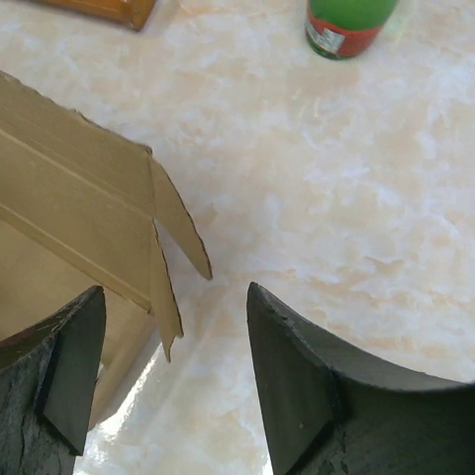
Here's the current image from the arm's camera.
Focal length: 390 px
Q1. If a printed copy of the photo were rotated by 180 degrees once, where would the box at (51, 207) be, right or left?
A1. right

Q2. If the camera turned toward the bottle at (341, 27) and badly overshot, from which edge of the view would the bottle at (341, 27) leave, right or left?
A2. left

